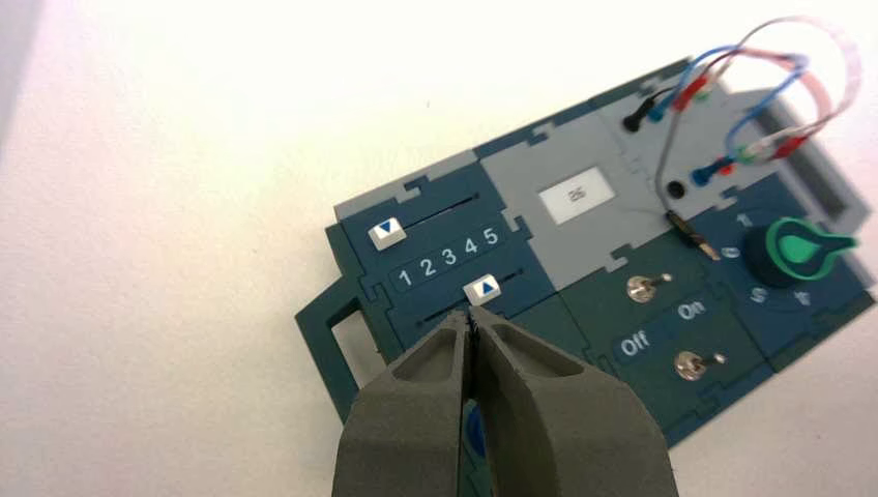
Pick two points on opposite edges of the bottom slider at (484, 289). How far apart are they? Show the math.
Actual size ~ 2.0 cm
Endpoints: (467, 298), (497, 283)
Size in pixels = sqrt((497 - 467)**2 + (298 - 283)**2) = 34 px
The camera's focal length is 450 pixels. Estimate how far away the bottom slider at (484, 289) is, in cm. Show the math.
Distance = focal length * actual size / size in pixels = 450 * 2.0 / 34 = 26.5 cm
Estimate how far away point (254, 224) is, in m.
0.360
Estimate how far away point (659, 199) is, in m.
0.305
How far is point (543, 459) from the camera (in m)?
0.074
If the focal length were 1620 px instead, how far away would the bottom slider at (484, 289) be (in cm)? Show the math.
Distance = focal length * actual size / size in pixels = 1620 * 2.0 / 34 = 95.3 cm
